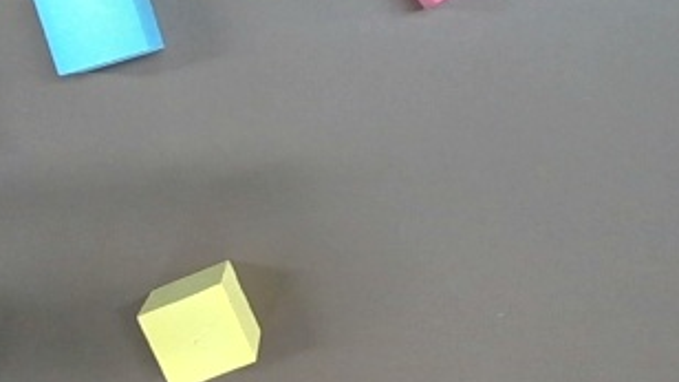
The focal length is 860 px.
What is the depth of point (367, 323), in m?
0.631
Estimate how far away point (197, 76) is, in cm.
59.8
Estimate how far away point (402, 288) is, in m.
0.626
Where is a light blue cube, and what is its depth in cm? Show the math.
Location: (93, 7)
Opposite edges: (44, 33), (149, 0)
Size in the image = sqrt((149 - 44)**2 + (33 - 0)**2) = 110 px
True size ~ 6.9 cm
Depth = focal length * true size / size in the image = 860 * 6.9 / 110 = 53.9 cm
